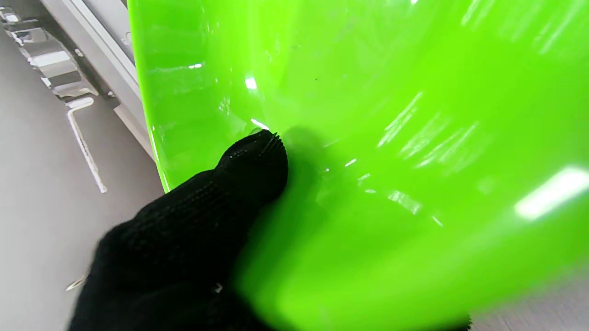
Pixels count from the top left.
Operator: is pixel (81,43) nearer to camera compared to pixel (22,297)
Robot: no
Operator: Tell me which of pixel (89,238) and pixel (87,50) sits nearer to the lens. Tell me briefly.
Robot: In the depth comparison of pixel (89,238) and pixel (87,50), the closer one is pixel (89,238).
Operator: Tell me how far it is between pixel (81,43) and pixel (22,297). Give it in cm. Round it. Tell me briefly.
Robot: The distance of pixel (81,43) from pixel (22,297) is about 31 cm.
Operator: Checking: how far is pixel (20,58) from my camera right now in cm? Round it. Tell me briefly.
Robot: Seen from the camera, pixel (20,58) lies at a depth of 30 cm.
Operator: I'm checking: pixel (42,217) further than 10 cm from the camera?
Robot: yes
Operator: Work out how far pixel (95,197) is from the camera's viewpoint. Give it in cm. Round it. Tell me briefly.
Robot: The estimated depth of pixel (95,197) from the camera is 29 cm.
